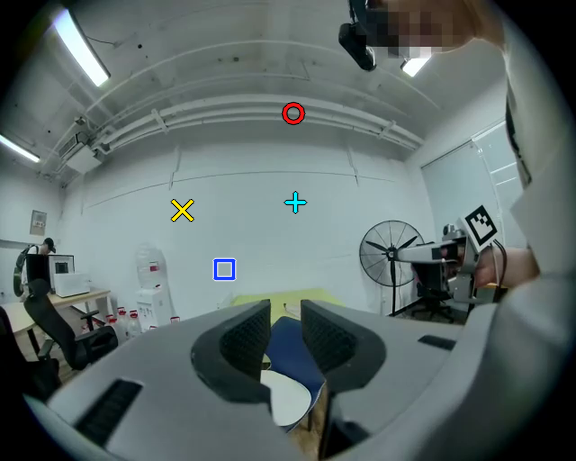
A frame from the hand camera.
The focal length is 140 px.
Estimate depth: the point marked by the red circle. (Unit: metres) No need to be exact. 1.3 metres.
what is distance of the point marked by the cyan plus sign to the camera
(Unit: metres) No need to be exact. 1.6 metres.
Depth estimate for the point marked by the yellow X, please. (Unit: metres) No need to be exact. 1.4 metres.
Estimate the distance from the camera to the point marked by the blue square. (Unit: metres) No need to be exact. 1.4 metres.
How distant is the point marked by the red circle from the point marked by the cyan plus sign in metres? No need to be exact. 1.1 metres.
